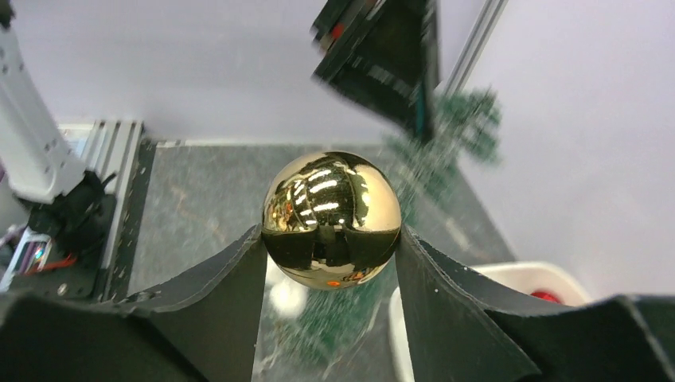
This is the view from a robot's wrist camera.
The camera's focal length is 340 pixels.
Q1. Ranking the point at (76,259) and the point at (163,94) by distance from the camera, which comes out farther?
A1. The point at (163,94)

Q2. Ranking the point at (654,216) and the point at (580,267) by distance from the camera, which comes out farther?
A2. The point at (580,267)

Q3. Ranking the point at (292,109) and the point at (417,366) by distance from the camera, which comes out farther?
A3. The point at (292,109)

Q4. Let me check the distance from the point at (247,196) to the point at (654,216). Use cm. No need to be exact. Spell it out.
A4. Sixty-five centimetres

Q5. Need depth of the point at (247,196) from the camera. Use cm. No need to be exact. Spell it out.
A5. Sixty-seven centimetres

